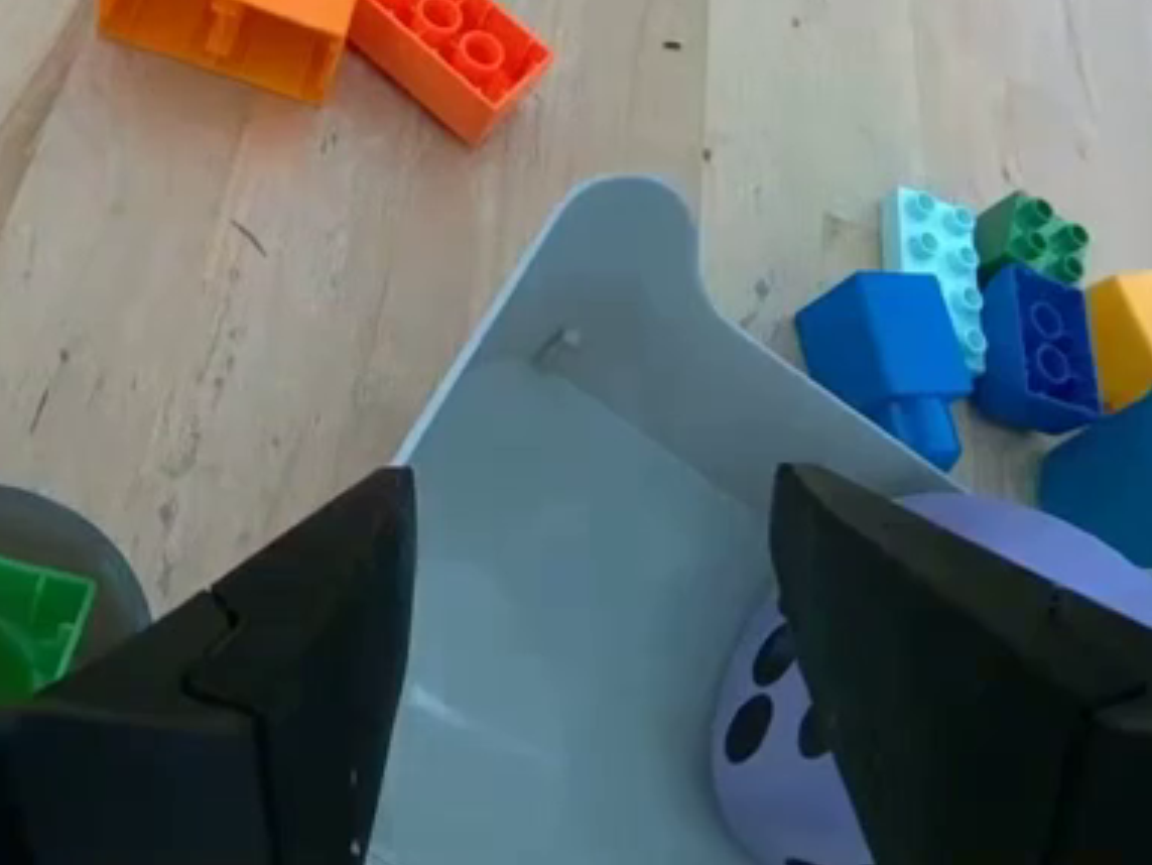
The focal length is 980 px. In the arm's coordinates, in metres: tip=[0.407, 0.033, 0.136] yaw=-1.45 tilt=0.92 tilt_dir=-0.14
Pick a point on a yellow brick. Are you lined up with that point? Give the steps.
Yellow brick: pixel (1147, 334)
Going straight down, the gripper lands at: (351, 692)
Error right in the picture ~ 0.247 m
Error up in the picture ~ 0.120 m
Picture right, in the arm's axes = (cos(yaw), sin(yaw)) = (cos(-1.45), sin(-1.45)) = (0.121, -0.993)
Picture up, in the arm's axes = (-sin(yaw), cos(yaw)) = (0.993, 0.121)
Move = error right * picture right + error up * picture up = 0.247 * (0.121, -0.993) + 0.120 * (0.993, 0.121) = (0.149, -0.231) m
New position = tip + move = (0.407, 0.033) + (0.149, -0.231) = (0.556, -0.198) m
Length of the move = sqrt(0.149**2 + (-0.231)**2) = 0.275 m
Lined up (within 0.02 m)? 0.275 >= 0.02, so no
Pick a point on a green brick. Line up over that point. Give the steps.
Green brick: pixel (1026, 237)
Going straight down, the gripper lands at: (351, 692)
Error right in the picture ~ 0.214 m
Error up in the picture ~ 0.154 m
Picture right, in the arm's axes = (cos(yaw), sin(yaw)) = (cos(-1.45), sin(-1.45)) = (0.121, -0.993)
Picture up, in the arm's axes = (-sin(yaw), cos(yaw)) = (0.993, 0.121)
Move = error right * picture right + error up * picture up = 0.214 * (0.121, -0.993) + 0.154 * (0.993, 0.121) = (0.179, -0.194) m
New position = tip + move = (0.407, 0.033) + (0.179, -0.194) = (0.586, -0.161) m
Length of the move = sqrt(0.179**2 + (-0.194)**2) = 0.264 m
Lined up before the move (within 0.02 m)? 0.264 >= 0.02, so no
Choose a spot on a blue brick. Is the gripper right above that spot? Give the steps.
Blue brick: pixel (872, 328)
Going straight down, the gripper lands at: (351, 692)
Error right in the picture ~ 0.135 m
Error up in the picture ~ 0.101 m
Picture right, in the arm's axes = (cos(yaw), sin(yaw)) = (cos(-1.45), sin(-1.45)) = (0.121, -0.993)
Picture up, in the arm's axes = (-sin(yaw), cos(yaw)) = (0.993, 0.121)
Move = error right * picture right + error up * picture up = 0.135 * (0.121, -0.993) + 0.101 * (0.993, 0.121) = (0.117, -0.122) m
New position = tip + move = (0.407, 0.033) + (0.117, -0.122) = (0.524, -0.089) m
Length of the move = sqrt(0.117**2 + (-0.122)**2) = 0.169 m
Lined up (within 0.02 m)? 0.169 >= 0.02, so no
